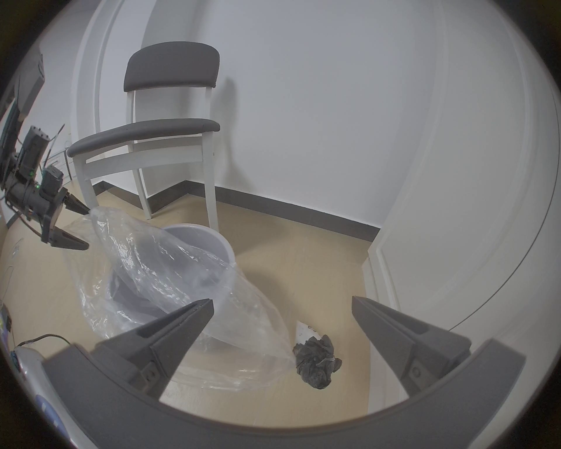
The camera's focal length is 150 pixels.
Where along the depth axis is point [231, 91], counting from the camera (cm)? It's 52.5 cm away.
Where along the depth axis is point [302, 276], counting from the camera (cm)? It's 51.8 cm away.
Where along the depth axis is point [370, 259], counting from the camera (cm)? It's 49.7 cm away.
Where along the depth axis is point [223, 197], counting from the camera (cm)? It's 83.1 cm away.
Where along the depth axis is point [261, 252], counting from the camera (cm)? It's 58.5 cm away.
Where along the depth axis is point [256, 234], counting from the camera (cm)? It's 67.1 cm away.
